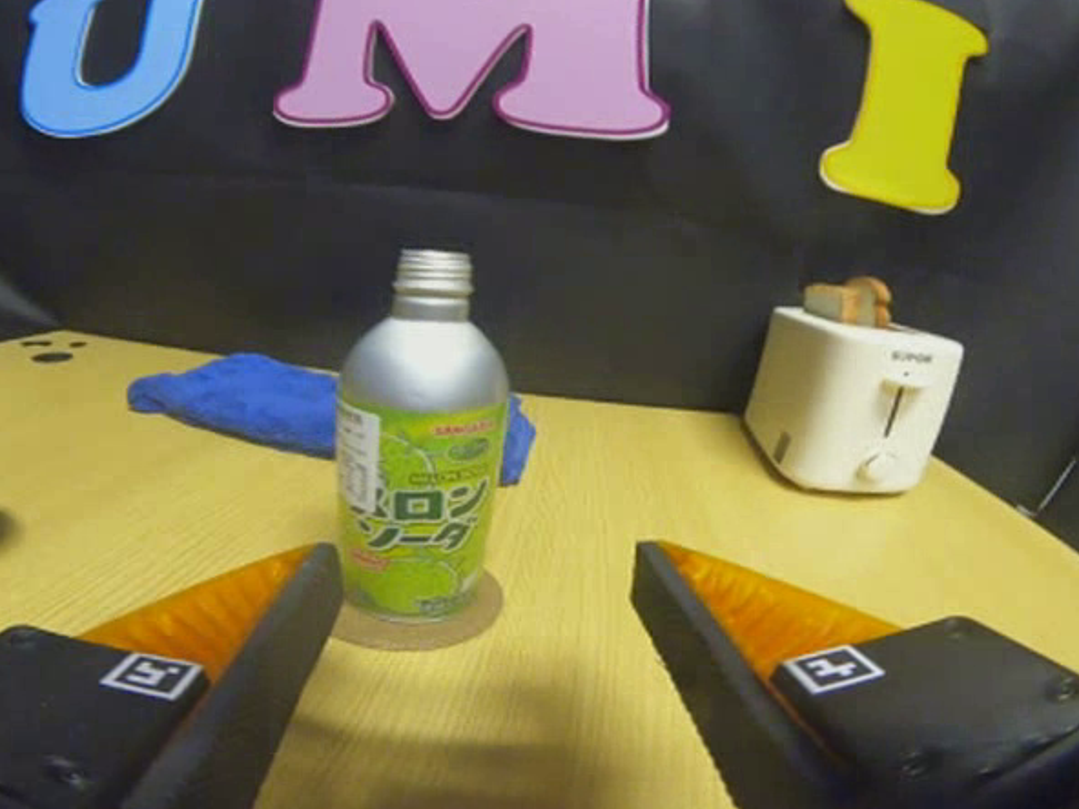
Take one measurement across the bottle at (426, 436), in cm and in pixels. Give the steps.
Physical size ≈ 6.2 cm
Edges: (338, 431), (505, 441)
Size in the image = √((505 − 338)² + (441 − 431)²) = 167 px
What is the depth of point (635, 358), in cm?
53.8
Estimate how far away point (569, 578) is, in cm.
26.5
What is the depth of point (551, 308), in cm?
52.6
